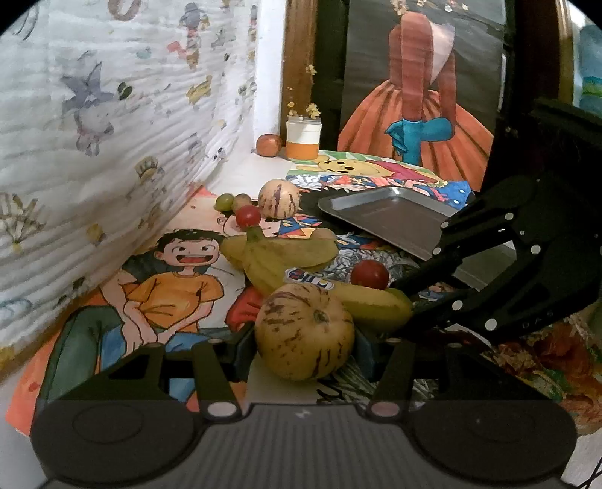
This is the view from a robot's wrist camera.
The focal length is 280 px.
Of the round fruit @ <304, 328> and the cherry tomato @ <247, 216>, the more distant from the viewpoint is the cherry tomato.
The striped yellow melon @ <278, 196> is roughly 4.9 cm across.
Side to side, the width of the round fruit @ <304, 328> is about 5.1 cm.
The cherry tomato @ <247, 216> and the round fruit @ <304, 328> sit about 19.7 cm from each other.
